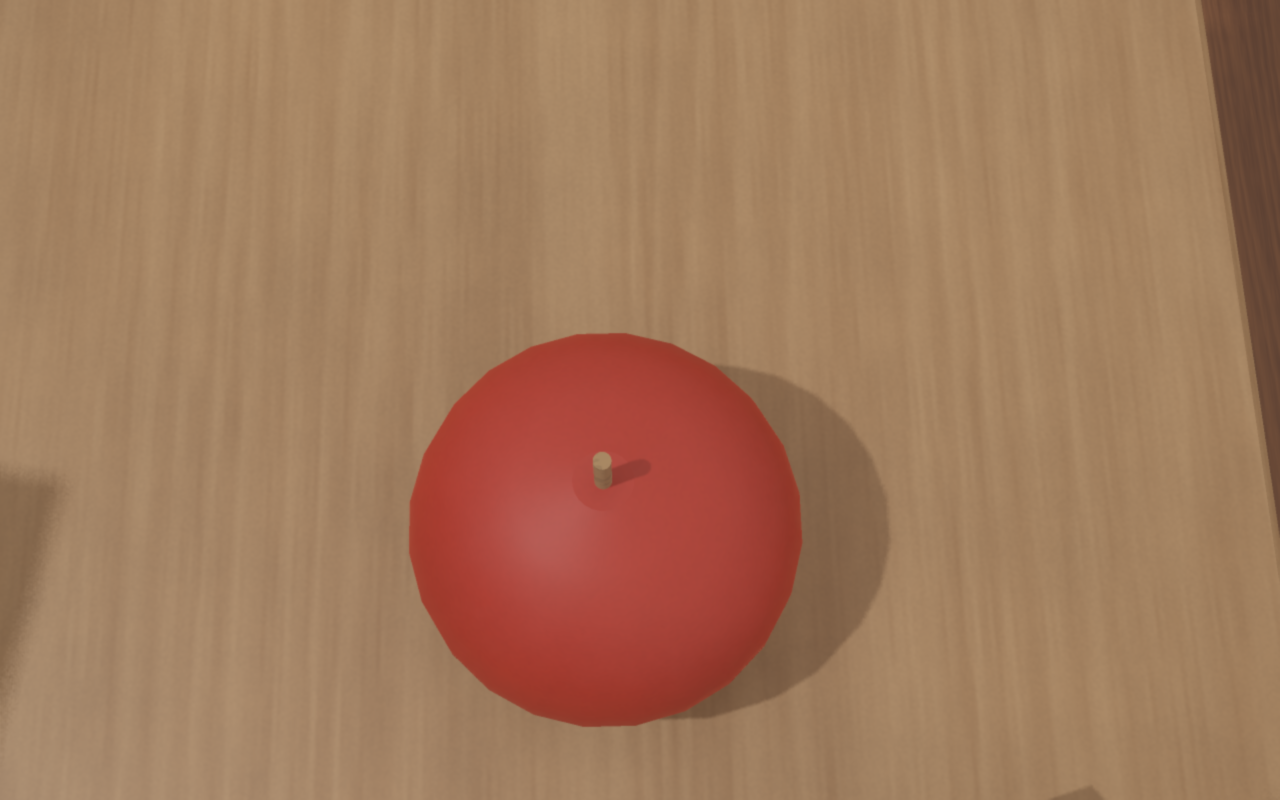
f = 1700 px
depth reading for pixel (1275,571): 29.3 centimeters
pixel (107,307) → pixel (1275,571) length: 21.1 centimeters
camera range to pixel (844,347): 30.5 centimeters
